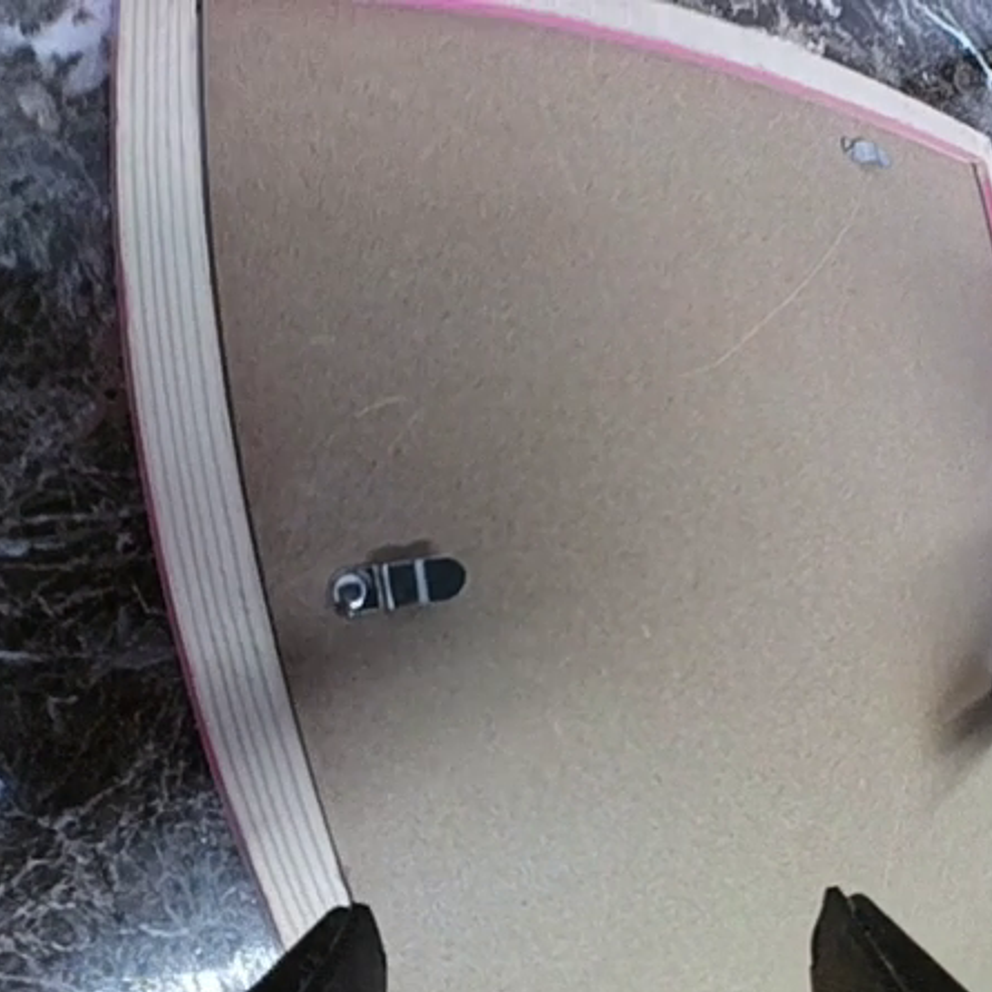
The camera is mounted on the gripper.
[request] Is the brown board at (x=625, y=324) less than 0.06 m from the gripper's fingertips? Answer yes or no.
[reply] No
